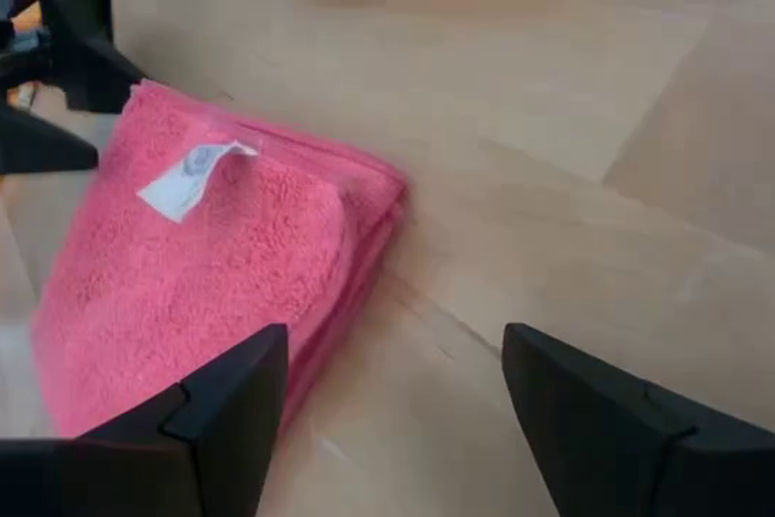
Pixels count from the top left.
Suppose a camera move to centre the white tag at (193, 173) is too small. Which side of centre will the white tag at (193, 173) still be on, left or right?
left
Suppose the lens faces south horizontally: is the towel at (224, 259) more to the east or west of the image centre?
east
